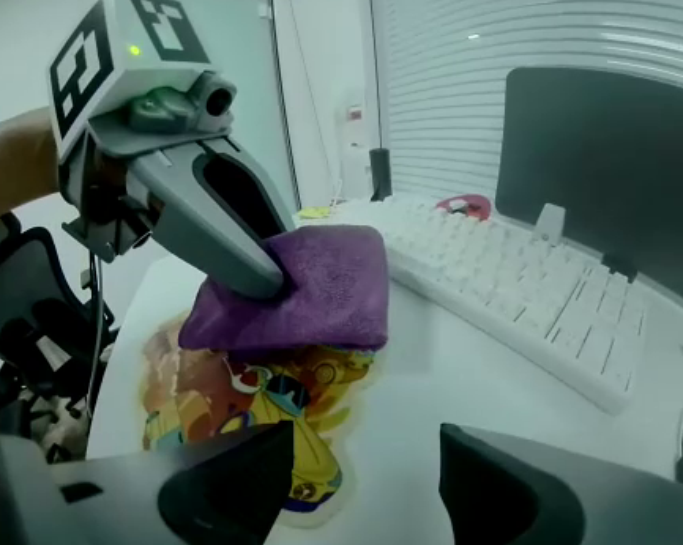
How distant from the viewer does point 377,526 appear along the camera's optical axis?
0.067 meters

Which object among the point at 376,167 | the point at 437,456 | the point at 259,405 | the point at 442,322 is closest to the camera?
the point at 437,456

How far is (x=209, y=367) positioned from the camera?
162mm

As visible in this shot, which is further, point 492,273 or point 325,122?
point 325,122

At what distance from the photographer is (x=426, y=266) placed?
0.208m

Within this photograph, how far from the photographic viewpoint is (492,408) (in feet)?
0.355

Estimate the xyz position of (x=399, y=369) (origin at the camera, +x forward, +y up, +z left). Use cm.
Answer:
(14.4, -6.3, -3.8)

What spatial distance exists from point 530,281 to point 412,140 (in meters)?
0.514

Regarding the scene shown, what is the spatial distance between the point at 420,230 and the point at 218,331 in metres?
0.224

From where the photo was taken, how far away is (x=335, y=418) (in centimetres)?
11.9

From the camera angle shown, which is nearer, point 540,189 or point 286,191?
point 540,189

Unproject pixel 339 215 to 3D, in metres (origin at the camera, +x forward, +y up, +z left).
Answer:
(0.463, 0.112, 0.004)

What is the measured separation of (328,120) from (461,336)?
1969mm

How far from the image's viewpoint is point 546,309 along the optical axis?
137 millimetres

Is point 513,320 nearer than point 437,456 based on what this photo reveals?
No

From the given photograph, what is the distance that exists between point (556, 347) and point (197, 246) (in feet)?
0.704

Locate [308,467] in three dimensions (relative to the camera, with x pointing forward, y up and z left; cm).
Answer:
(9.5, -9.7, 1.8)

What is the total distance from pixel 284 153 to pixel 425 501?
1.641 metres

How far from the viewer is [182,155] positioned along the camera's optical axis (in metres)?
0.109

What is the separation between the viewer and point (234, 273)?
11.8cm

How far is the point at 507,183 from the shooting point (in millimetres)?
333

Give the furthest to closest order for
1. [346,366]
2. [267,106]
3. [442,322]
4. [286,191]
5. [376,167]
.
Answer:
[286,191], [267,106], [376,167], [442,322], [346,366]

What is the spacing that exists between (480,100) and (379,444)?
547 mm
